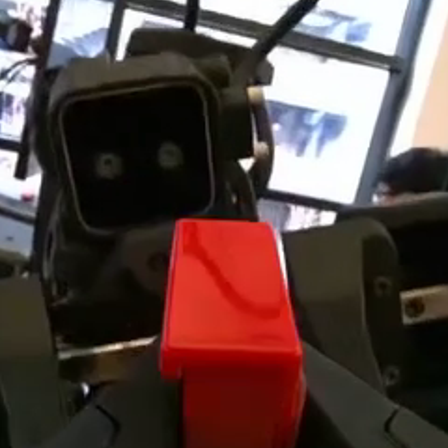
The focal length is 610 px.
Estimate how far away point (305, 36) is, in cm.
330.6
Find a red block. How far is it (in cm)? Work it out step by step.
Position in the image: (228, 338)
Edge pixels: (183, 400), (301, 400)
Size in the image = 301 - 183 = 118 px
Actual size ≈ 1.5 cm
Depth = focal length · actual size / size in the image = 610 · 1.5 / 118 = 7.8 cm
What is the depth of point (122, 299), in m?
0.172
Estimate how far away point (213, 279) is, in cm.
9.0
